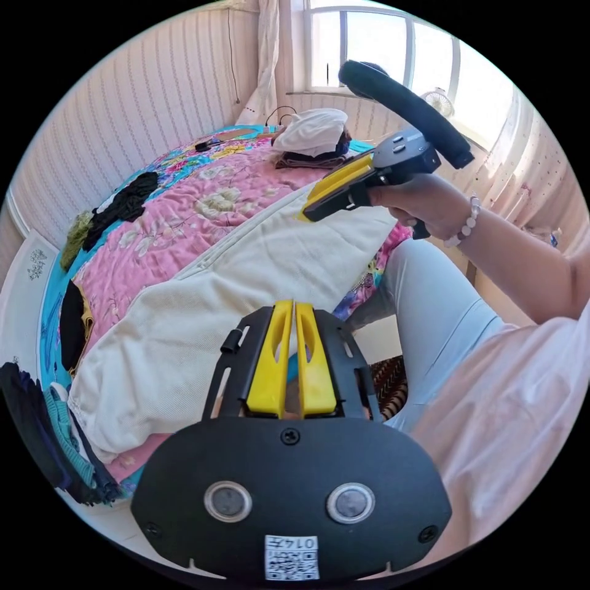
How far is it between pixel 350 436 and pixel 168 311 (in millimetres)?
382

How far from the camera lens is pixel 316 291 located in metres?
0.348

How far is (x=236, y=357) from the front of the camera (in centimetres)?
7.8

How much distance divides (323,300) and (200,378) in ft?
0.898

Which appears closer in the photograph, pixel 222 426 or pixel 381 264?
pixel 222 426

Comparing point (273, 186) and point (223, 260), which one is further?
point (273, 186)

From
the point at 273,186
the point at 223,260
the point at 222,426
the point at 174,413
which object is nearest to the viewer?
the point at 222,426

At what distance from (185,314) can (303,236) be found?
32.0 cm

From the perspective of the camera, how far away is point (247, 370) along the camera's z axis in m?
0.073

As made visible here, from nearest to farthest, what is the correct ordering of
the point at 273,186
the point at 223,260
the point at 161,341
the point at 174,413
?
the point at 174,413 → the point at 161,341 → the point at 223,260 → the point at 273,186

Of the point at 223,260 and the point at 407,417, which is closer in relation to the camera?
the point at 407,417

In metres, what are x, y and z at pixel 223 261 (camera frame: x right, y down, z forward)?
(-0.173, -0.095, 0.379)

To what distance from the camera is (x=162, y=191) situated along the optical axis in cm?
63.3

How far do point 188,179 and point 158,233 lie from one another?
404 millimetres

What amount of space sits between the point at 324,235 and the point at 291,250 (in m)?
0.100

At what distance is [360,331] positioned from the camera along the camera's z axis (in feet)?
3.259

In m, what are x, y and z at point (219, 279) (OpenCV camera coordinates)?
(-0.165, -0.048, 0.345)

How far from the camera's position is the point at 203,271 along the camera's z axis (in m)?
0.365

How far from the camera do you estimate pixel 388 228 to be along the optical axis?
0.429m

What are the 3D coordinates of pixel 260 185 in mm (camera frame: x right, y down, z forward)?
(-139, -439, 559)

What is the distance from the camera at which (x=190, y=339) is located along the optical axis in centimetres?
28.5

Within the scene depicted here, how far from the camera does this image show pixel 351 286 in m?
0.371

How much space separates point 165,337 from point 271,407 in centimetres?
33.6
